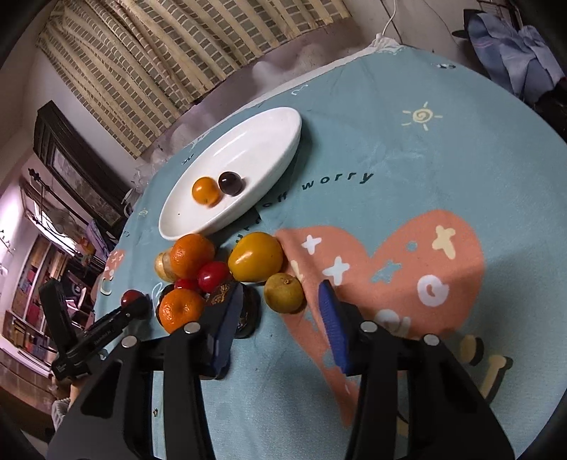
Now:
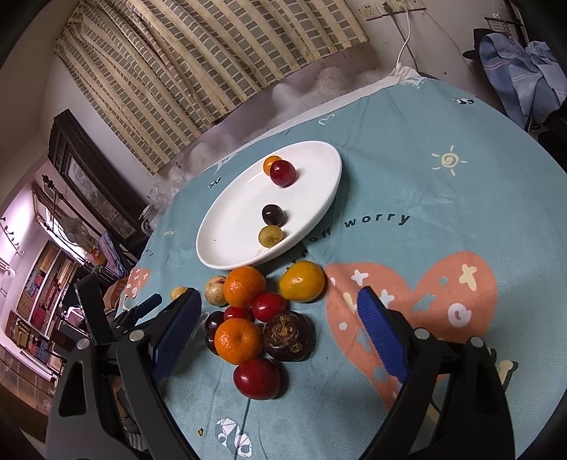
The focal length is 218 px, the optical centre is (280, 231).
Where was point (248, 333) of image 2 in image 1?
[190, 305]
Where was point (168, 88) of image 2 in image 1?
[147, 72]
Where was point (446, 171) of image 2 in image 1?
[417, 126]
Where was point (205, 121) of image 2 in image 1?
[184, 101]
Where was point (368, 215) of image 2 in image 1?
[327, 176]
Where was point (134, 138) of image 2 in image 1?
[116, 123]
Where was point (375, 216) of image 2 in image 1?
[334, 176]
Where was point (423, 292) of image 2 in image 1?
[385, 259]
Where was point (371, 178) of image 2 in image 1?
[334, 138]
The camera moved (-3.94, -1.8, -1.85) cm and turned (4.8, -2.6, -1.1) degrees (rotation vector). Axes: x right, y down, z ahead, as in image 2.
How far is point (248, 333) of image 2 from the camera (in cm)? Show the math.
In image 1: (190, 305)
Lens distortion: too large to triangulate
Depth by eye ≈ 17.5 cm
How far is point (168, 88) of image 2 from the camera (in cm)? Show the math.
In image 1: (147, 72)
Lens distortion: too large to triangulate
Depth by eye ≈ 78.4 cm
